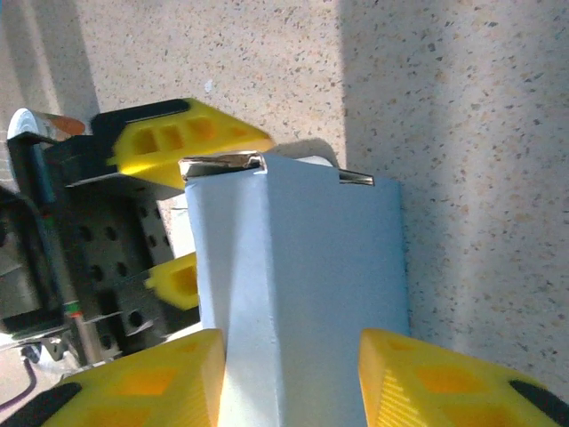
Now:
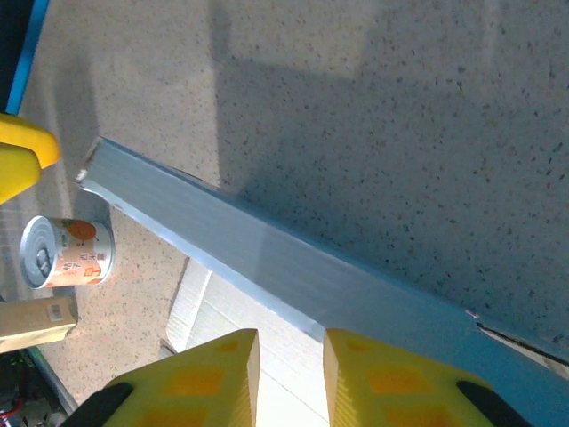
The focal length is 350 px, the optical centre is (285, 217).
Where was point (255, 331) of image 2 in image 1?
on the gripper
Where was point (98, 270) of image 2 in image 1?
hidden
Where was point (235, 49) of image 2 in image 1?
out of view
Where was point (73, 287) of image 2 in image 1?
hidden
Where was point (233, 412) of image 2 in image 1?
on the gripper
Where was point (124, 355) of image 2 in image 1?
hidden
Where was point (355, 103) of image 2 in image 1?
out of view
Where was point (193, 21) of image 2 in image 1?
out of view
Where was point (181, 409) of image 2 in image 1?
on the gripper
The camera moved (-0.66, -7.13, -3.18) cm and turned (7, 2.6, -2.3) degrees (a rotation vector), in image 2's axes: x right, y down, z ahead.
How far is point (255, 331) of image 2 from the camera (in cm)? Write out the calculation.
Same point in image 1: it moves with the camera, so can't triangulate
Depth ≈ 8.7 cm
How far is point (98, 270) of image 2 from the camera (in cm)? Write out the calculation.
Same point in image 1: hidden, so can't triangulate
Depth ≈ 37.7 cm
